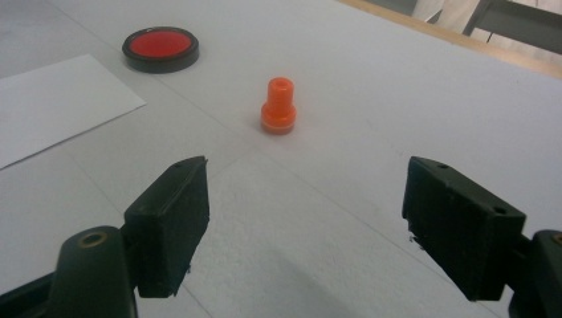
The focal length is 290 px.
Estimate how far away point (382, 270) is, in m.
0.151
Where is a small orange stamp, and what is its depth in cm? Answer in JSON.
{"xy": [279, 105], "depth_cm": 19.9}
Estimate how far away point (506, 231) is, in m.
0.066
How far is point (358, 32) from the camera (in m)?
0.348
